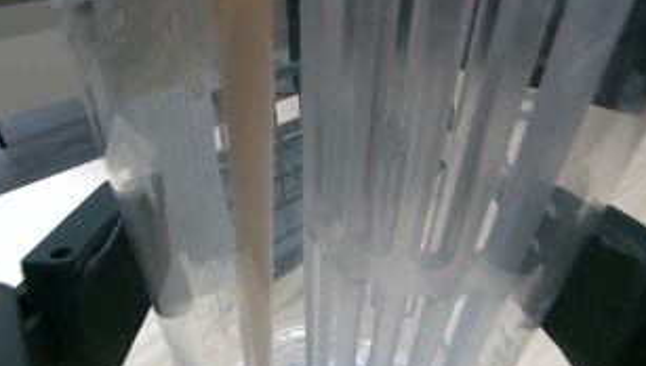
Prompt: What's the distance from my viewpoint to point x=15, y=169?
(A) 8.6 feet
(B) 5.7 feet
(C) 3.8 feet
Response: B

Prompt: From this vantage point, how far off is point x=26, y=125?
(A) 3.3 feet
(B) 6.8 feet
Response: B

Prompt: Looking at this photo, what's the depth of point x=34, y=87?
(A) 2.1 feet
(B) 4.5 feet
Response: B

Prompt: Is it point x=9, y=43 or point x=64, y=144 that's farther from the camera?
(A) point x=64, y=144
(B) point x=9, y=43
Response: A

Prompt: what is distance of point x=34, y=160 to the camera
(A) 2.9 feet
(B) 5.9 feet
(C) 11.8 feet
(D) 1.4 feet
Response: B

